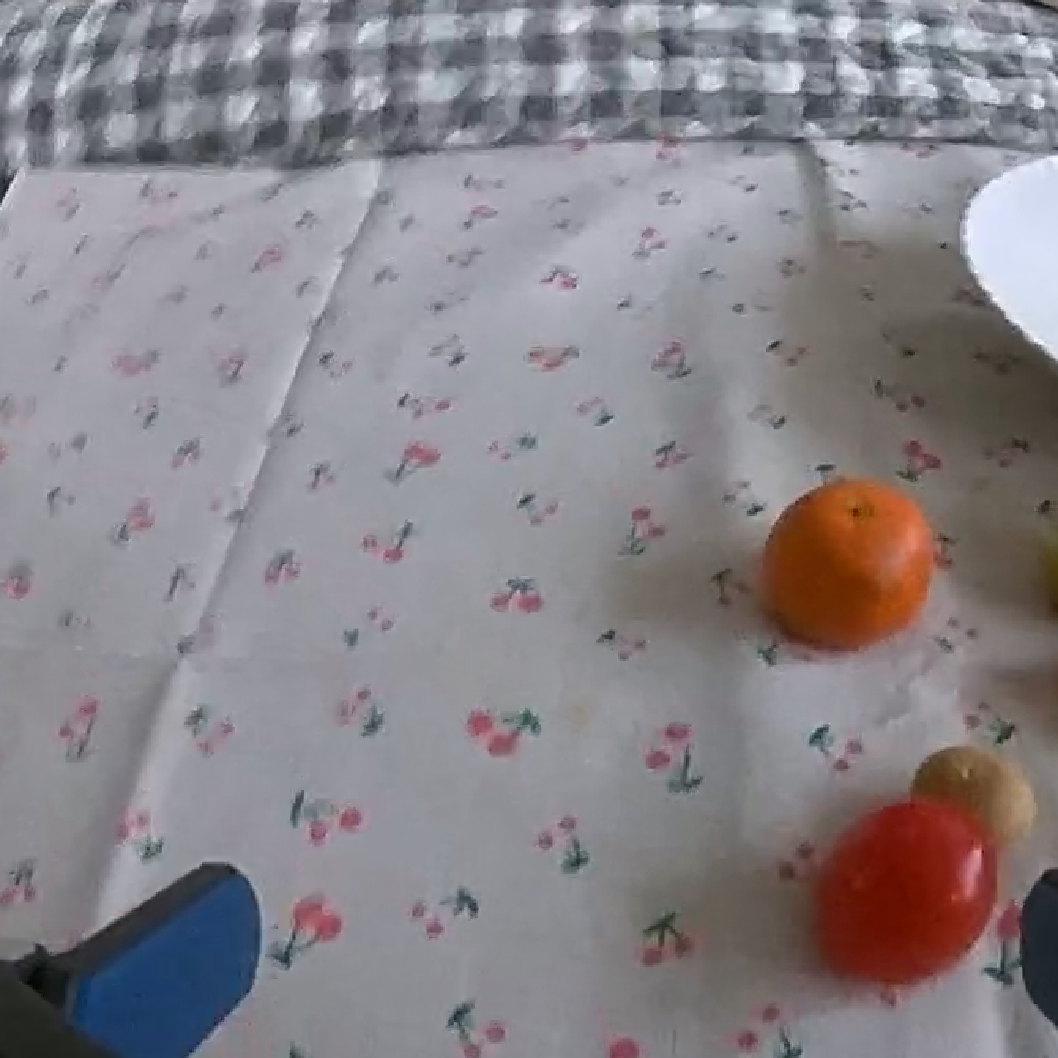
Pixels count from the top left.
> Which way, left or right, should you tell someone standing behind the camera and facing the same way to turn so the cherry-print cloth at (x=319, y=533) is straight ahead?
Left
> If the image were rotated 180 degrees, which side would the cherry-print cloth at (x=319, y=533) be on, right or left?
Right
